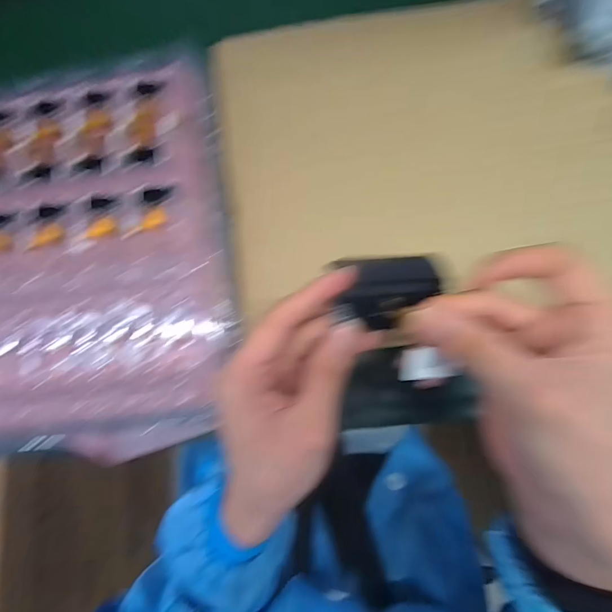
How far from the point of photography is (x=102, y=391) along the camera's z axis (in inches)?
10.41

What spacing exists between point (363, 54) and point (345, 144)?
0.273ft

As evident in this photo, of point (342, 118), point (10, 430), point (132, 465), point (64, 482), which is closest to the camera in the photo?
point (10, 430)

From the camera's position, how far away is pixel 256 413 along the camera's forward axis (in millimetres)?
178

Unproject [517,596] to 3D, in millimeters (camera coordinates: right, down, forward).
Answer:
(131, 180, 206)

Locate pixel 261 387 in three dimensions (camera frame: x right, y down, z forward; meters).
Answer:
(-0.024, 0.044, 0.180)

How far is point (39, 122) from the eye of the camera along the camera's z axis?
0.290 metres

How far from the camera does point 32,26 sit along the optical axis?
68.1cm

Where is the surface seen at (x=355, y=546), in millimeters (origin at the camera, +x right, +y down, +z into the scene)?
(53, 257, 356)

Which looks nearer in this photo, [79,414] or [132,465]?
[79,414]

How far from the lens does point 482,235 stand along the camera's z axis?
34.7 centimetres

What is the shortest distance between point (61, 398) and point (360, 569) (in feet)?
1.069

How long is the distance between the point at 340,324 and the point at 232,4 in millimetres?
1088

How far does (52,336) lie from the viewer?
0.270m

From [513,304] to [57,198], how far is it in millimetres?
348

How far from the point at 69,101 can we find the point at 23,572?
29.14 inches

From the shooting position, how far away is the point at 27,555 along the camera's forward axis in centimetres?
56.9

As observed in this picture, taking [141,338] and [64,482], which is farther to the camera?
[64,482]

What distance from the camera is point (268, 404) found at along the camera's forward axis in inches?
7.11

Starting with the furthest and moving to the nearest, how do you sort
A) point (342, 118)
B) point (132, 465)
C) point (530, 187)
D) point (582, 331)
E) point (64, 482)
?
1. point (132, 465)
2. point (64, 482)
3. point (342, 118)
4. point (530, 187)
5. point (582, 331)

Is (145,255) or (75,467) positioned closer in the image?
(145,255)

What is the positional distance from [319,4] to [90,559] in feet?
4.898

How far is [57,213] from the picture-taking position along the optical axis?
0.280m
